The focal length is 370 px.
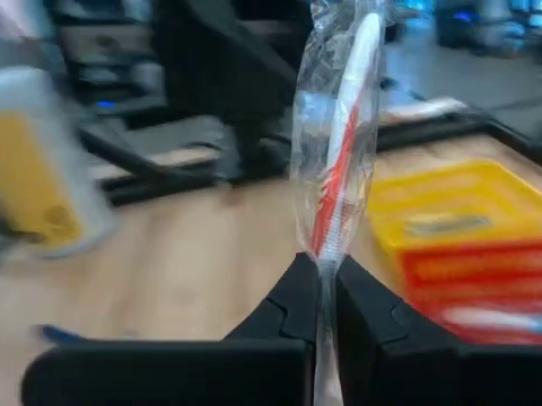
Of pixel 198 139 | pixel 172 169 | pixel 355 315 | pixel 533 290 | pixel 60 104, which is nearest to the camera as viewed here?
pixel 355 315

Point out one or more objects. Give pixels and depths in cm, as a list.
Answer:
- wrapped red-and-white toothbrush [335,137]: 11.5 cm

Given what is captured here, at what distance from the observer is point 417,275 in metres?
0.29

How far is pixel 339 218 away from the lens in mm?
105

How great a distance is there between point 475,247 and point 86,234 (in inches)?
17.16

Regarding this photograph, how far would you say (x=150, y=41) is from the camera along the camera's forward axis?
0.18 m

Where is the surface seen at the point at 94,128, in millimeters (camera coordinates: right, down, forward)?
(-229, -98, 493)

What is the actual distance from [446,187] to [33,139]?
17.40 inches

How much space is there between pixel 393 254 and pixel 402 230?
95 millimetres

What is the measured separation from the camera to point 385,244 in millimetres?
318

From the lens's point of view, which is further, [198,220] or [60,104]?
[198,220]

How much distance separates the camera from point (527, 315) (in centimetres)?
23.8

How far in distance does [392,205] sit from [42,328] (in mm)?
372

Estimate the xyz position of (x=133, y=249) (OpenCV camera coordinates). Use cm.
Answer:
(-16.7, 5.7, 45.9)

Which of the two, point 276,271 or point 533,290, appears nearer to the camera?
point 533,290

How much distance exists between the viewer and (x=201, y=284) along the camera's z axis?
38.1 cm

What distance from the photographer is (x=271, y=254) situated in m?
0.40

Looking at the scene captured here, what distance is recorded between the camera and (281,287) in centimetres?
8.2
